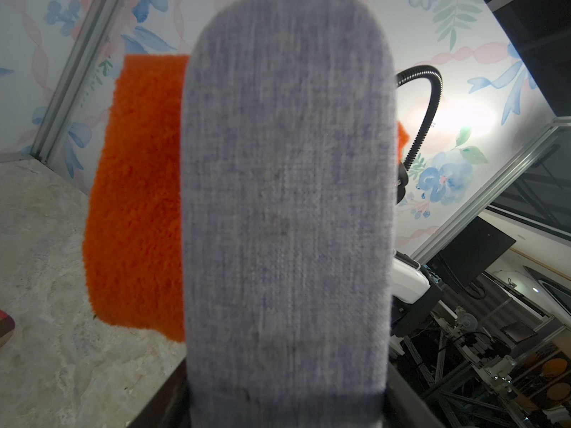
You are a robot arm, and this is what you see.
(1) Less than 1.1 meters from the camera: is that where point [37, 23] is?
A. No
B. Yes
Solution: B.
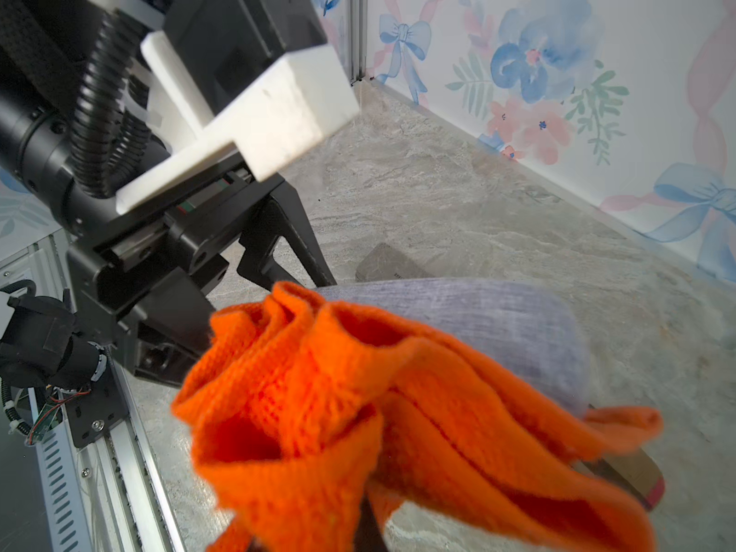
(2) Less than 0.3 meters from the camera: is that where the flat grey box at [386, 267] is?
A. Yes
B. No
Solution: B.
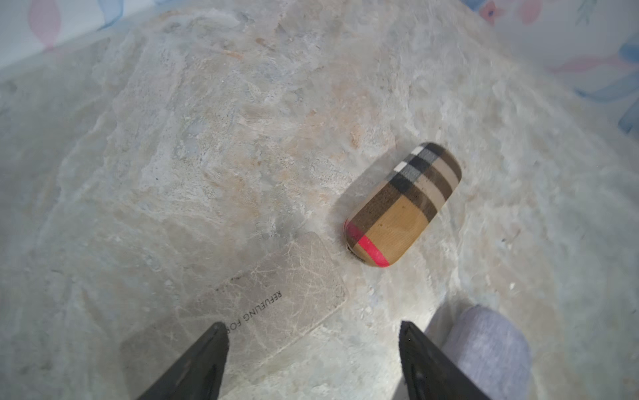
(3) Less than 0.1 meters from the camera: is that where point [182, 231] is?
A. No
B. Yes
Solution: A.
